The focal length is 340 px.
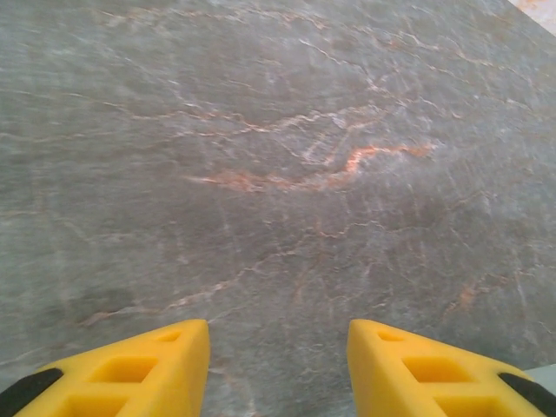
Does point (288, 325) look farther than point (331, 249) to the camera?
No

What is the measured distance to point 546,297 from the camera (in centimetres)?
25.8

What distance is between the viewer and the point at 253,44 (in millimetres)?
193

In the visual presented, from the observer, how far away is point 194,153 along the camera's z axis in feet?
0.522

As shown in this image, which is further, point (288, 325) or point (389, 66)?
point (389, 66)

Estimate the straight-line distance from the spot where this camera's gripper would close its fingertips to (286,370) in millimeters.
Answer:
68

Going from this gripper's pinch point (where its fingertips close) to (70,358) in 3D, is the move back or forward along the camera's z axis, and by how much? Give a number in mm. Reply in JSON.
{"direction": "back", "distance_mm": 24}

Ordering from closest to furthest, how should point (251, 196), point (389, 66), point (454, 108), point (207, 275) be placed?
point (207, 275), point (251, 196), point (389, 66), point (454, 108)

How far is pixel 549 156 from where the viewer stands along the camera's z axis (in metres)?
0.323

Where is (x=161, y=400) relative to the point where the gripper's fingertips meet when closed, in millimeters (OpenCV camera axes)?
(-21, -1, -34)

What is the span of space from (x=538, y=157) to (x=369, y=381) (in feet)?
1.103

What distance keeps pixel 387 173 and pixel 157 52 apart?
147 millimetres

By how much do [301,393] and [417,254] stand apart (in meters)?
0.108

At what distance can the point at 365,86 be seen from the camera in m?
0.228

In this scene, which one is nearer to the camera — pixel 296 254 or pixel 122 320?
pixel 122 320

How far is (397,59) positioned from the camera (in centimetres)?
25.3

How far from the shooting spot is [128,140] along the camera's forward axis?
0.147m

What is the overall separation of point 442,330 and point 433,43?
8.99 inches

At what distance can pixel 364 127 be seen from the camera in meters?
0.217

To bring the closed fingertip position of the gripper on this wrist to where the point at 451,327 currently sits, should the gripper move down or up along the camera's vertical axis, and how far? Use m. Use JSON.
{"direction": "down", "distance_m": 0.036}

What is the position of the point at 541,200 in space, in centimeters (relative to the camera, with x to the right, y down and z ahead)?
(23.3, -0.8, 29.4)

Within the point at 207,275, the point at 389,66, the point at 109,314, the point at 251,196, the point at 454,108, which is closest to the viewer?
the point at 109,314

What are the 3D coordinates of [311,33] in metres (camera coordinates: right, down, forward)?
(0.024, -0.113, 0.218)

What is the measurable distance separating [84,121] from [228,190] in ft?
0.219

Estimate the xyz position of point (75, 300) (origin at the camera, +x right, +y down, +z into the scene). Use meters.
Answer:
(-0.072, 0.033, 0.123)

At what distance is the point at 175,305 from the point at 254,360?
0.137 feet

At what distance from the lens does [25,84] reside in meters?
0.135
